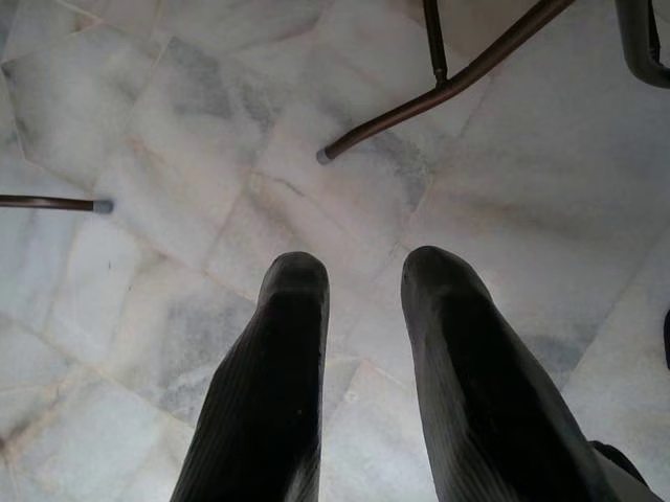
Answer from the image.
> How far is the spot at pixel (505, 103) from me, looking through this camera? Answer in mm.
Approximately 640mm.
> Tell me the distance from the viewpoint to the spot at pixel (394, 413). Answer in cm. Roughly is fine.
65cm.
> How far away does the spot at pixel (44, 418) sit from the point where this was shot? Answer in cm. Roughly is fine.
Roughly 76cm from the viewpoint.
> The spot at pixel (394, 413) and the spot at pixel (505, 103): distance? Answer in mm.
The distance is about 501mm.
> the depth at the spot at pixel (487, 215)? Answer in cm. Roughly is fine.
Approximately 64cm.
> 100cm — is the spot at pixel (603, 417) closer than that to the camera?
yes
